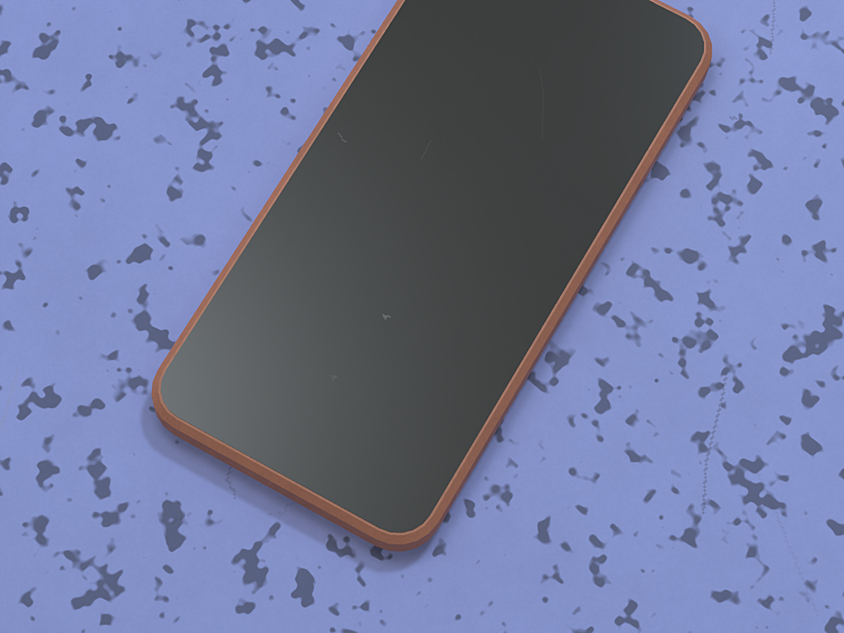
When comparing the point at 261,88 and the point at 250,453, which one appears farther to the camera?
the point at 261,88

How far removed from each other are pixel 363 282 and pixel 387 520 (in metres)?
0.054

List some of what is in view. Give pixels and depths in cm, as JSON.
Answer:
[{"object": "phone", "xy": [427, 251], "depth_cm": 59.8}]

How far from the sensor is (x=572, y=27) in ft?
2.030

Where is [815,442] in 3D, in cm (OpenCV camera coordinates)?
(8.4, 2.7, 59.2)

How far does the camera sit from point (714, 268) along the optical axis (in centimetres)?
60.6

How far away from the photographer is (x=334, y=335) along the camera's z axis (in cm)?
59.0

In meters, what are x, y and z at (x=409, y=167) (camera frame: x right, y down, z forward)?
(-0.003, -0.033, 0.605)

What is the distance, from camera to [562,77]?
61.4cm

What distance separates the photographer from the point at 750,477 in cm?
58.9

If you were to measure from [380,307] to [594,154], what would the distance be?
0.059 m

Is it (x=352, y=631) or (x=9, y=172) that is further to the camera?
(x=9, y=172)

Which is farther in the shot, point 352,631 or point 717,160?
point 717,160

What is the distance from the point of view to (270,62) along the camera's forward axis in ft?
2.044

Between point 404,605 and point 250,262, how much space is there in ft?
0.268

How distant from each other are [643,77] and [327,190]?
0.248ft

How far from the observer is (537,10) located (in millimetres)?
620

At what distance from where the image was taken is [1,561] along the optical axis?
57.9 centimetres
